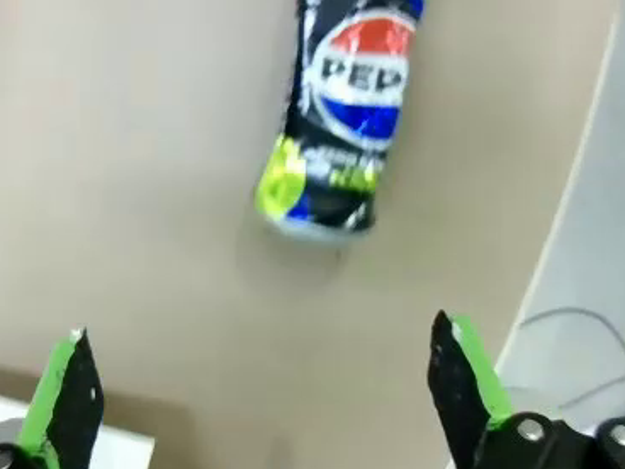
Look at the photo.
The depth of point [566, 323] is 122.0 centimetres.
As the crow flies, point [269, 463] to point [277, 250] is 12.2 centimetres.
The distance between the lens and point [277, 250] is 28.0 centimetres.
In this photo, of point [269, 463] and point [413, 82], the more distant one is point [269, 463].
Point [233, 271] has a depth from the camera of 28.3 centimetres.
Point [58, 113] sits 25.7 centimetres from the camera.
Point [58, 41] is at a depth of 24.7 centimetres.
